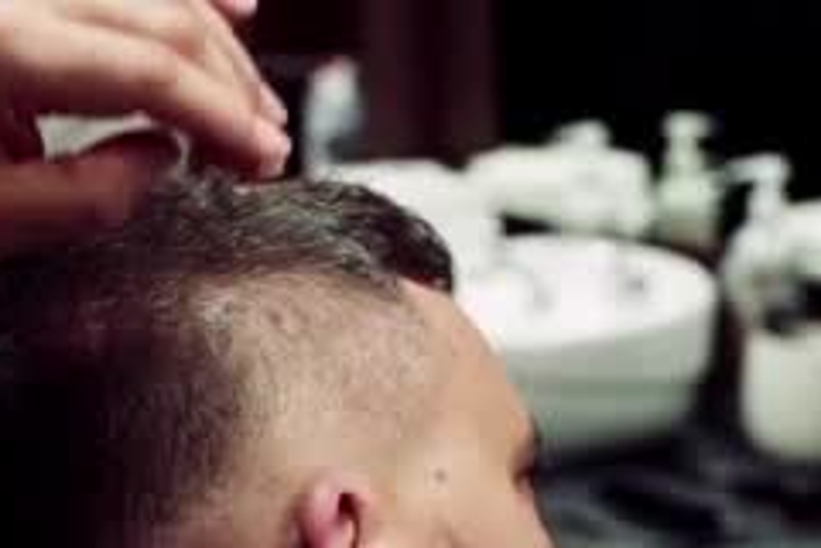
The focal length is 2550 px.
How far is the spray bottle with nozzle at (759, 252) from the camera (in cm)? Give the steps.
Endpoints: (751, 156), (762, 328)
Physical span ≈ 20.3 cm
Span in pixels = √((762 − 751)² + (328 − 156)²) = 172 px
Distance = focal length × physical span / span in pixels = 2550 × 20.3 / 172 = 301.0 cm
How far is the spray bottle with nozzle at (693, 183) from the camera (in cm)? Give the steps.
Endpoints: (695, 110), (683, 250)
Physical span ≈ 17.6 cm
Span in pixels = √((695 − 683)² + (250 − 110)²) = 141 px
Distance = focal length × physical span / span in pixels = 2550 × 17.6 / 141 = 318.3 cm
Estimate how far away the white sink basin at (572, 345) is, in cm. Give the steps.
Endpoints: (458, 298), (719, 298)
Physical span ≈ 29.6 cm
Span in pixels = 719 − 458 = 261 px
Distance = focal length × physical span / span in pixels = 2550 × 29.6 / 261 = 289.2 cm
